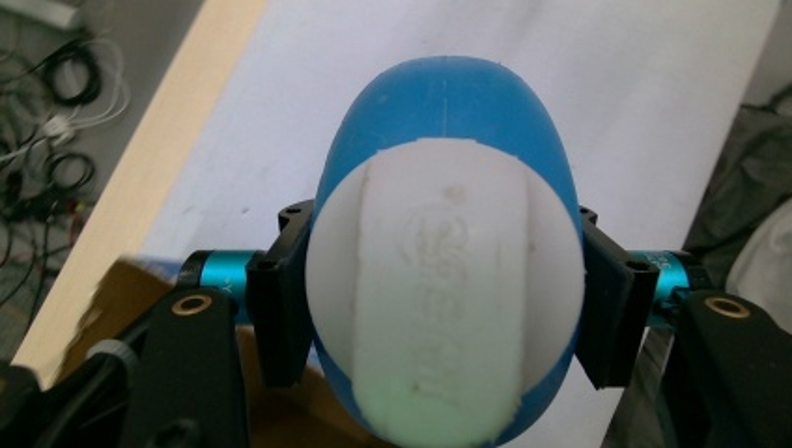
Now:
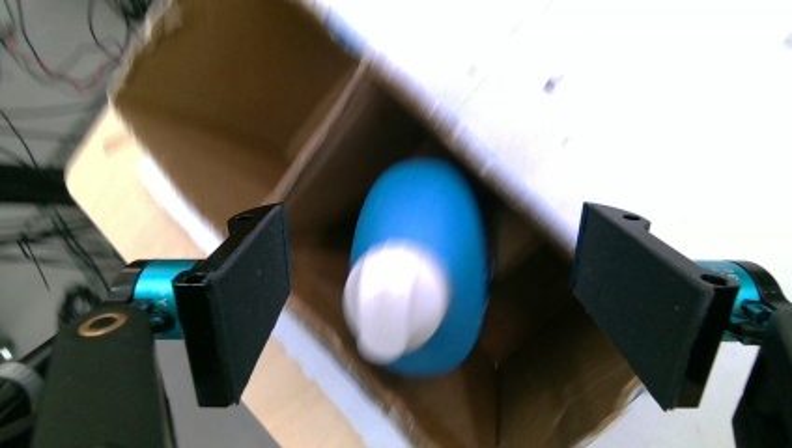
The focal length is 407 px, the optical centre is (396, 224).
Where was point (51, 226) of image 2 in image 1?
out of view
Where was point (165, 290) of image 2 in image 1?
on the gripper
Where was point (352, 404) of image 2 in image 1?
out of view
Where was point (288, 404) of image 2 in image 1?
out of view
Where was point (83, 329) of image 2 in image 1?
on the gripper
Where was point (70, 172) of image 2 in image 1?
out of view
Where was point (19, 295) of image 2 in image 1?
out of view
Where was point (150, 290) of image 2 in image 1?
on the gripper
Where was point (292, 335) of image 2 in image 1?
out of view
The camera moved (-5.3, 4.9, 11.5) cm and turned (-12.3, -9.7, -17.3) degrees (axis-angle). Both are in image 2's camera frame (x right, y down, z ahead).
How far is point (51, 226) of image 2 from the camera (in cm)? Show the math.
In image 1: out of view, so can't triangulate
Depth by eye ≈ 129.5 cm
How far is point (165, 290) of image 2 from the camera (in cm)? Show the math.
In image 1: it moves with the camera, so can't triangulate
Depth by eye ≈ 7.8 cm
